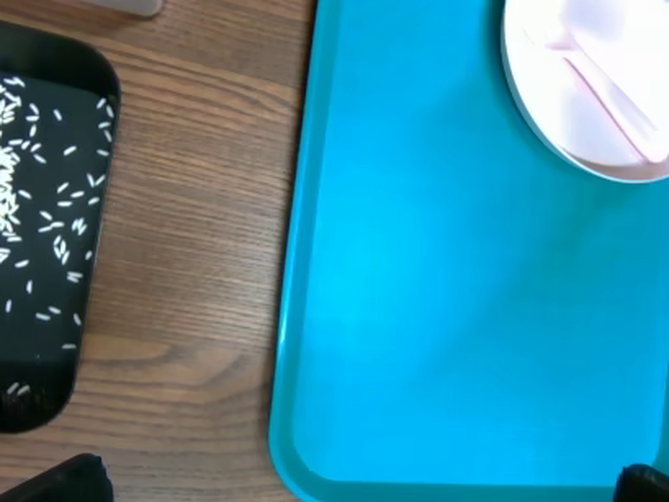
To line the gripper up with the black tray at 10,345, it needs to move 18.3 centimeters left.
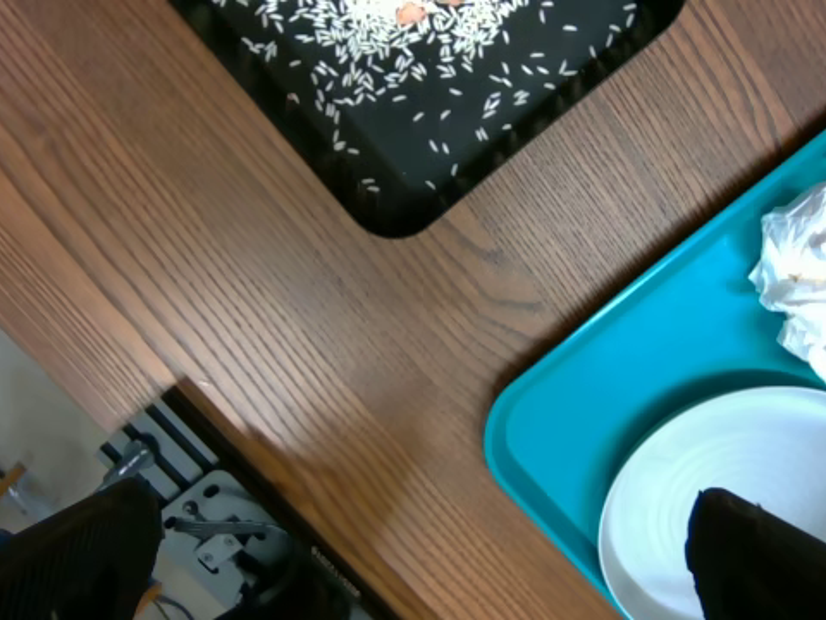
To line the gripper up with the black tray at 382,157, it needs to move 2.2 centimeters left.
